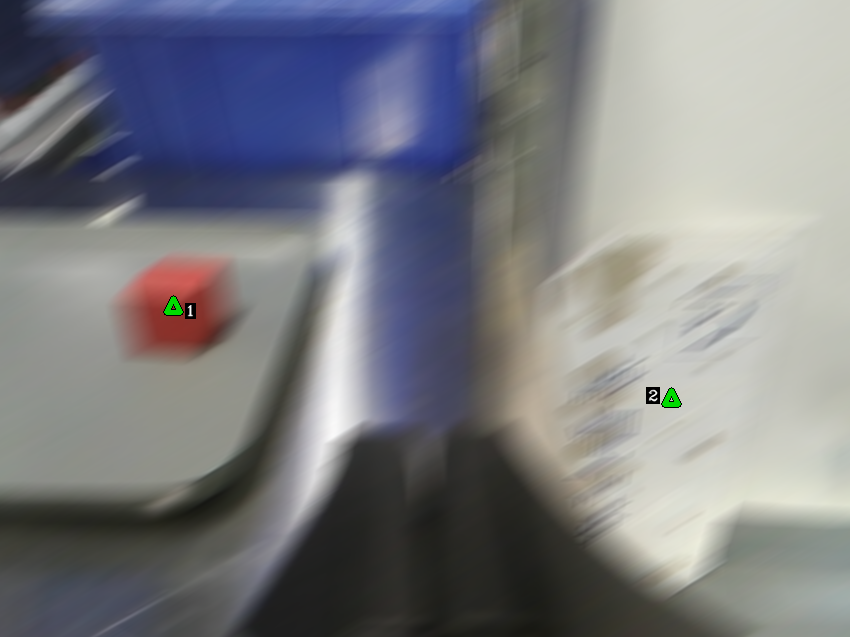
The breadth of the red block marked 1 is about 46 mm.
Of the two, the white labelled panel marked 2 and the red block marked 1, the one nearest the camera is the red block.
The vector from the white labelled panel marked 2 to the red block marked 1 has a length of 774 mm.
